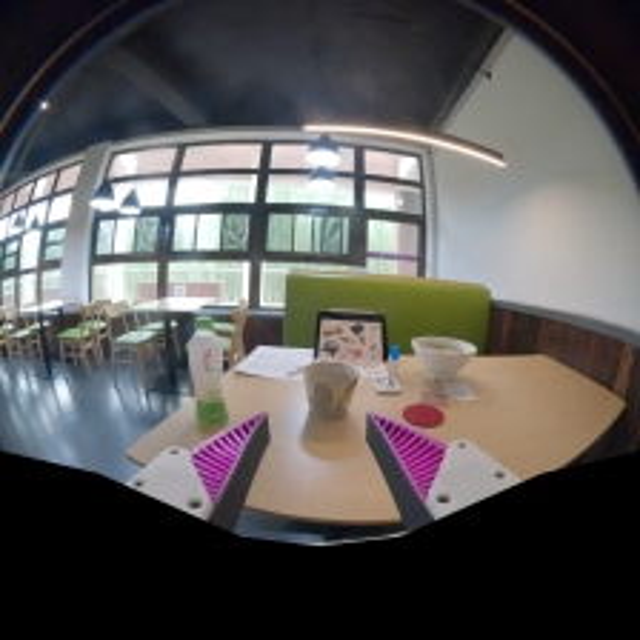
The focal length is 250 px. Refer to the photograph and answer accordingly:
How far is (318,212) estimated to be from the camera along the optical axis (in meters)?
3.23

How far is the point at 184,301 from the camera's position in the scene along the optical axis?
7.977ft

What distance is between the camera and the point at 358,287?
1400 millimetres

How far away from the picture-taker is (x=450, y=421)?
1.354ft

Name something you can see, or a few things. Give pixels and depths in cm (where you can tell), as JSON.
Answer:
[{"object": "red round coaster", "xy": [424, 415], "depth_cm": 44.0}, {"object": "light wooden table", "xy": [530, 415]}, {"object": "pale paper cup", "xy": [332, 390], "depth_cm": 42.8}, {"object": "pale bowl", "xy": [444, 358], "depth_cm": 57.9}, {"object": "green sofa", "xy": [401, 304], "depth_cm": 140.6}]

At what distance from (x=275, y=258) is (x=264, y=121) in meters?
2.12

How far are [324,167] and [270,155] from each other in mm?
1120

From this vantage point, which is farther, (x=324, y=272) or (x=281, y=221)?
(x=281, y=221)

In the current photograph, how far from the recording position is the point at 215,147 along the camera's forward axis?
280.1 centimetres

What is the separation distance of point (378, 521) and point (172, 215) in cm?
373.1

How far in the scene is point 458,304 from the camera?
1.40 m

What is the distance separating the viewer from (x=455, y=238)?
104.30 inches

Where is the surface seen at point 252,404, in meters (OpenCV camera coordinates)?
(-0.139, 0.175, 0.481)

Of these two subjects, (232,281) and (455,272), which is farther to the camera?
(232,281)

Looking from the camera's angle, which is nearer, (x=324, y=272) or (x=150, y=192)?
(x=324, y=272)

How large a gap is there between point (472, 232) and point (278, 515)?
111.67 inches

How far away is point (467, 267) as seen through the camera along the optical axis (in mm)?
2384

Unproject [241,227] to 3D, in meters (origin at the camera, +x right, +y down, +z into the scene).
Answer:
(-1.057, -1.229, 3.073)
